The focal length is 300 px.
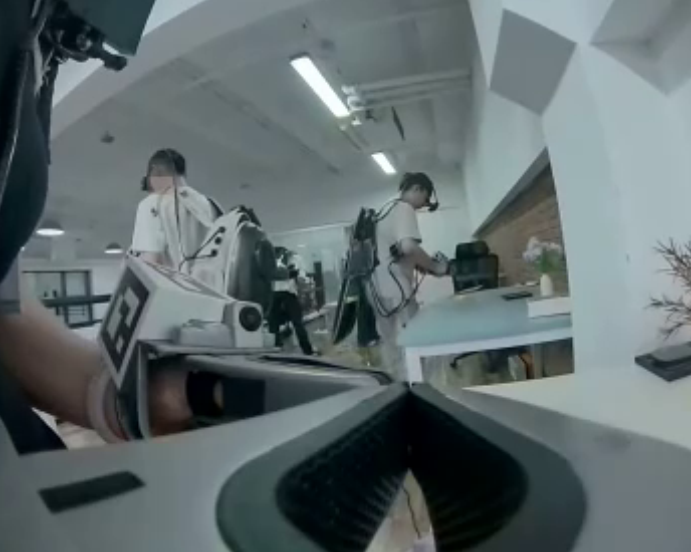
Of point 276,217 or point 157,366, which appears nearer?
point 157,366

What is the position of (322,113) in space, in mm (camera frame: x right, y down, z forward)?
(-364, -2104, 3708)

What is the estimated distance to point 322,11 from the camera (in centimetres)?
199.2

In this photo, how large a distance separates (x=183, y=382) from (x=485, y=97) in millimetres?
2578

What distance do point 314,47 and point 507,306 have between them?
2720 mm

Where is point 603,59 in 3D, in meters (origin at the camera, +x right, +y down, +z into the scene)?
(0.541, -0.470, 0.412)

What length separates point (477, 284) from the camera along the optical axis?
2828 millimetres

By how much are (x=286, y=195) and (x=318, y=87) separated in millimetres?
2495

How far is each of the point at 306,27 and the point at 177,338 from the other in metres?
2.945

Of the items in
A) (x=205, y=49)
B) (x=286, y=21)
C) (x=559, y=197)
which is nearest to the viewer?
(x=559, y=197)

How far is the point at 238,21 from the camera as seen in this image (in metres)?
1.102

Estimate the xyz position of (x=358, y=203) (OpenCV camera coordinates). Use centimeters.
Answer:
(18.5, -112.0, 467.0)

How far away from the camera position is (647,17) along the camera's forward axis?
0.285m

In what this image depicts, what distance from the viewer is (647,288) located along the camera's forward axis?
42.2 cm

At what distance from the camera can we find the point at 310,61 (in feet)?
7.459

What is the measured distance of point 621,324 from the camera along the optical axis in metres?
0.492

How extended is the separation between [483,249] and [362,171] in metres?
2.514

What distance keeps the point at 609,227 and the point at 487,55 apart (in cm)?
70.4

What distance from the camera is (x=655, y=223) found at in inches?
15.95

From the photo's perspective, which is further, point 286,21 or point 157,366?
point 286,21

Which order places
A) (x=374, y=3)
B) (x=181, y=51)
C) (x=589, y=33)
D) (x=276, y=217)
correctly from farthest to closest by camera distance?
(x=276, y=217) → (x=374, y=3) → (x=181, y=51) → (x=589, y=33)

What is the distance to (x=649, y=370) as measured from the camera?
14.87 inches

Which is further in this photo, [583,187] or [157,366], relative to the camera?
[583,187]
